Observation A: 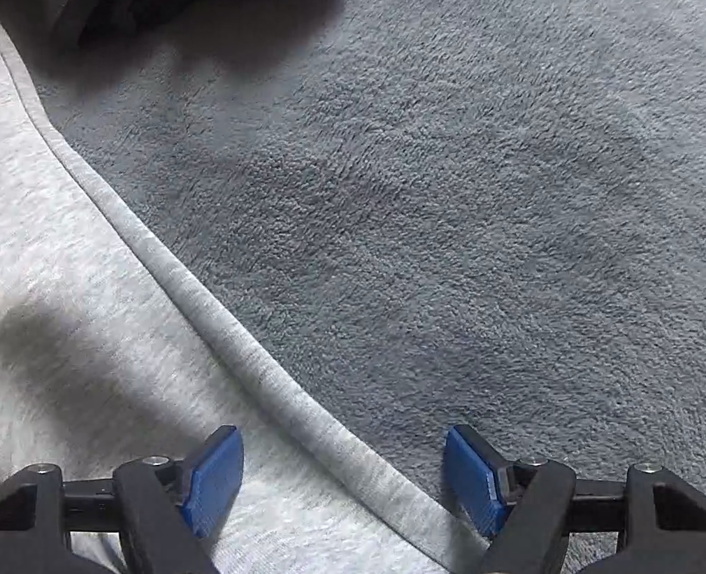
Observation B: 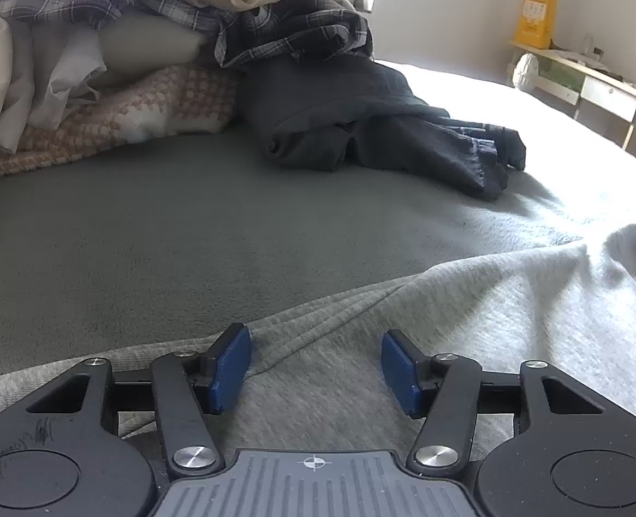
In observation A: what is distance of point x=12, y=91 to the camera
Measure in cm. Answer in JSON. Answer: {"value_cm": 15.2}
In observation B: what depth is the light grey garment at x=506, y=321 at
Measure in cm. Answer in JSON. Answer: {"value_cm": 16.6}
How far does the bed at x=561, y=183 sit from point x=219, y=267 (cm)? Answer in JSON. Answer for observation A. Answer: {"value_cm": 11.9}
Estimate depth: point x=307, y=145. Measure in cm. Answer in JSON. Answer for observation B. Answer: {"value_cm": 27.9}
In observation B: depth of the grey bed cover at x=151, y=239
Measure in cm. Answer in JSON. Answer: {"value_cm": 20.9}
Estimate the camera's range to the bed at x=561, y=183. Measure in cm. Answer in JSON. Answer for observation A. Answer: {"value_cm": 16.9}
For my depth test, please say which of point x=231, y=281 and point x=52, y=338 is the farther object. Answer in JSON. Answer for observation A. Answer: {"value": "point x=231, y=281"}
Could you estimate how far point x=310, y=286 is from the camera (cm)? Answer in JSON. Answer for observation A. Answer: {"value_cm": 15.9}
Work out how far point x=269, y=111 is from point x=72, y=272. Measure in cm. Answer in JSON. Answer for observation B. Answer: {"value_cm": 18.1}
